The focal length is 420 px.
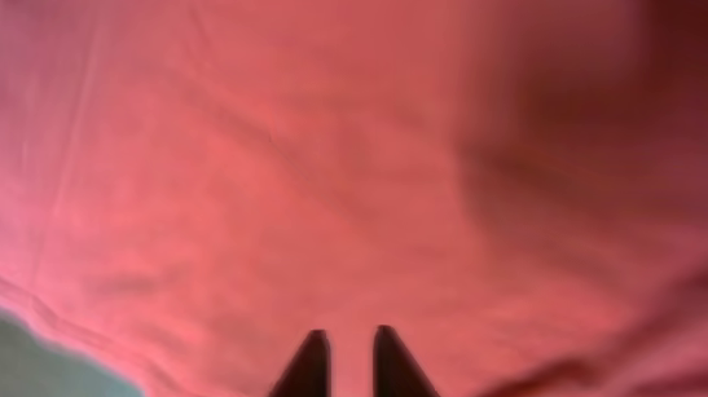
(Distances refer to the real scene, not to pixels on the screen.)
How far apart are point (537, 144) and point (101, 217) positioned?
20.1 centimetres

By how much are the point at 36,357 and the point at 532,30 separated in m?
0.293

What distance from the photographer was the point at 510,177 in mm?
169

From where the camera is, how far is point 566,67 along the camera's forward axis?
0.521 feet

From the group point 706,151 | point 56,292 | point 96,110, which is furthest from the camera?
point 56,292

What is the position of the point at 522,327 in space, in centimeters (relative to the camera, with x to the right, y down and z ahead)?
(7.2, 5.6, 17.9)

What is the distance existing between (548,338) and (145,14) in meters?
0.222

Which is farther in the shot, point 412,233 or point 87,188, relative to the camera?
point 87,188

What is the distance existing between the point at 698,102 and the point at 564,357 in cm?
11.2

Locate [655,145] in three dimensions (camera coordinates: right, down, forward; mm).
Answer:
(113, -20, 159)

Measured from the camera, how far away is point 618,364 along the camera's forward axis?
0.576ft

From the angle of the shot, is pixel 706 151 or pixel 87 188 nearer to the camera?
pixel 706 151

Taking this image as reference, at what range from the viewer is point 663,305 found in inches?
6.63

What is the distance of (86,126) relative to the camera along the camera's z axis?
195mm

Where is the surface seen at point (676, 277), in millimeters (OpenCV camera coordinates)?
(127, 31, 166)

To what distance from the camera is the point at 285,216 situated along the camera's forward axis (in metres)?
0.187

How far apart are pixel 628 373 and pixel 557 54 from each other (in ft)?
0.441

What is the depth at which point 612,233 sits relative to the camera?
0.167 metres

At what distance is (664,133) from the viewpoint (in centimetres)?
15.7

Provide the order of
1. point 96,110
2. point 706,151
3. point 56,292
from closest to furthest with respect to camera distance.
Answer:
point 706,151, point 96,110, point 56,292

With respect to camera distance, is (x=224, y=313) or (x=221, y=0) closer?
(x=221, y=0)

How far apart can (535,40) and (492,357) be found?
0.433 ft

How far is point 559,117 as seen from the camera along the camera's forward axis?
162mm
